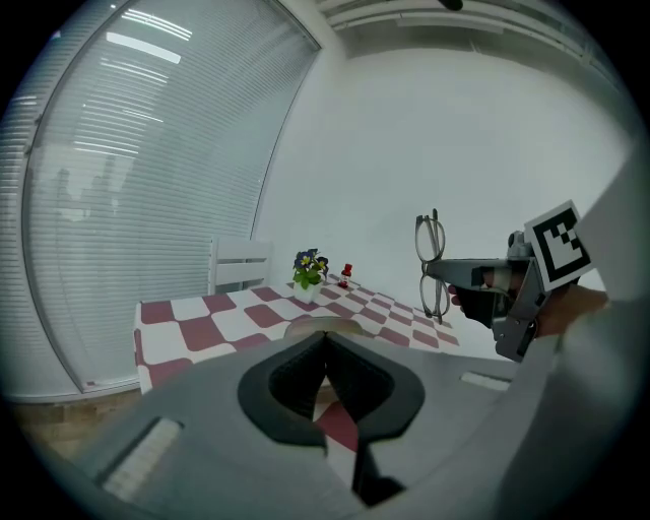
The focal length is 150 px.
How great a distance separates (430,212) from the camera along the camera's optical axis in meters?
0.597

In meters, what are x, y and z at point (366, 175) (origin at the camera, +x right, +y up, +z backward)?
(0.219, 0.444, -0.741)

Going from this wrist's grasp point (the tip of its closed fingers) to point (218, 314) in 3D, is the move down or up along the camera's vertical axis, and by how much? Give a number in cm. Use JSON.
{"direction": "down", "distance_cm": 6.2}

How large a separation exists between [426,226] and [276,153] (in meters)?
0.878

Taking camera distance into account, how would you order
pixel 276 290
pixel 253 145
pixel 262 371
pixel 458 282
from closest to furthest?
1. pixel 262 371
2. pixel 458 282
3. pixel 276 290
4. pixel 253 145

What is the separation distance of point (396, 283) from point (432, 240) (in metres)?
0.552

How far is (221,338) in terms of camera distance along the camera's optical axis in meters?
0.216

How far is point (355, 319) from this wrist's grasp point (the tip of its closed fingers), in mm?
336

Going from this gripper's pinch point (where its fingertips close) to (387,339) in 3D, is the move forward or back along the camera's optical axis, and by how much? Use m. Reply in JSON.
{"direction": "forward", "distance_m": 0.233}

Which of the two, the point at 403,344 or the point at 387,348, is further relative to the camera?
the point at 403,344

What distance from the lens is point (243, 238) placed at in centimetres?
78.1

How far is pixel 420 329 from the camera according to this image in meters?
0.426

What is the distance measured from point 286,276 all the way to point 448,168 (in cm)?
110.1

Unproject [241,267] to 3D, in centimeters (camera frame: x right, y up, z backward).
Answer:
(-44.0, -4.7, -75.0)

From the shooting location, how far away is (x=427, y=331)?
41.9cm

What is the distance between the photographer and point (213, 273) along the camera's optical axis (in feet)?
2.024

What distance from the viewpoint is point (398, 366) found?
0.197ft

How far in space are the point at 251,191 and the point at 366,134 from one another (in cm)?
72.2

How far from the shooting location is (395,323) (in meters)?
0.440

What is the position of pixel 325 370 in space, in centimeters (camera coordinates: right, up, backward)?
(0.1, -8.2, -9.8)

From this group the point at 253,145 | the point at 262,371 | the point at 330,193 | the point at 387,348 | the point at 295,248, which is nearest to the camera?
the point at 262,371

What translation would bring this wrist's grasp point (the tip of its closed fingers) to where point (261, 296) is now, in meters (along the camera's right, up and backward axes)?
(-0.184, -0.051, -0.293)

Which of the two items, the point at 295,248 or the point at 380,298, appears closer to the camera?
the point at 380,298

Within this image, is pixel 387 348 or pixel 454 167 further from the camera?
pixel 454 167

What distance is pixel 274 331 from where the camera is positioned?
282mm

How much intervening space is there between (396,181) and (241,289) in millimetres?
1039

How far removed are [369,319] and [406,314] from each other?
205 millimetres
